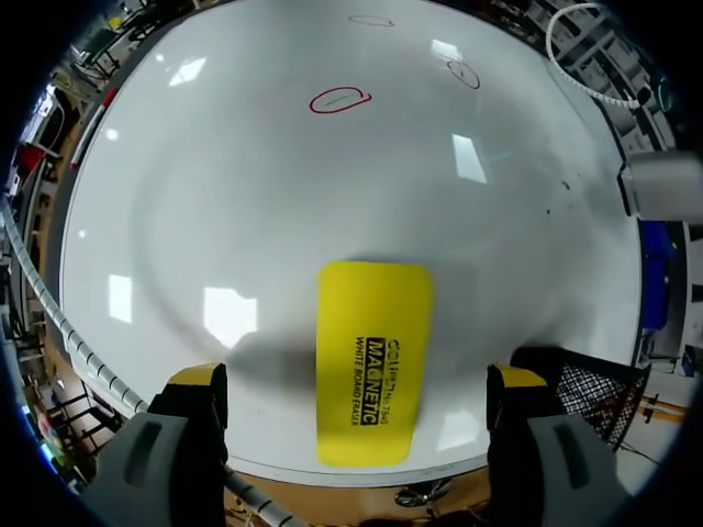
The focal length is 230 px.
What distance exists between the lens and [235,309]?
4.58 inches

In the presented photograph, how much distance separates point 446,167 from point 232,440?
0.23 metres

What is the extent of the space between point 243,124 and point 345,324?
0.14 meters

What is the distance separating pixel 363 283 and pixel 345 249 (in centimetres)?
3.1

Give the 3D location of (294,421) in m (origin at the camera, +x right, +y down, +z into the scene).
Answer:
(-0.038, 0.093, 0.115)

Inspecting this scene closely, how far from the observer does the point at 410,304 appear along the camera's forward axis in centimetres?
9.8

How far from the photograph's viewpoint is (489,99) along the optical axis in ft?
0.46

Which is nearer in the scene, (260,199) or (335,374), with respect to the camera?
(335,374)

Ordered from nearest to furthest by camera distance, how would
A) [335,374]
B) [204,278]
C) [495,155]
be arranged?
[335,374] < [204,278] < [495,155]

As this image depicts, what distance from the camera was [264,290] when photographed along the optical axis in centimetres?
11.8

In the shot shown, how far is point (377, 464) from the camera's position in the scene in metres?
0.09

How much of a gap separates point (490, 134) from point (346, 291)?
0.16 metres

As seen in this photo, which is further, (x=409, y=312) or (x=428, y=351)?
(x=428, y=351)

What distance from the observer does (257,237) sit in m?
0.12

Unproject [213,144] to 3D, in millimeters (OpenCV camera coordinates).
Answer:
(-98, -85, 119)

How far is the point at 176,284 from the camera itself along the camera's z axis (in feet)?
0.37

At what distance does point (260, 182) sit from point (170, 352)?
12.7 centimetres

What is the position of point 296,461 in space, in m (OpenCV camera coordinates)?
(-0.042, 0.131, 0.113)

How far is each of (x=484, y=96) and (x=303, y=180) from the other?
180 mm

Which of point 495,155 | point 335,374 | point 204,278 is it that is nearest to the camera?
point 335,374

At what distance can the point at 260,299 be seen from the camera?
118 millimetres

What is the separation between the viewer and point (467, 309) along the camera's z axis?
127mm
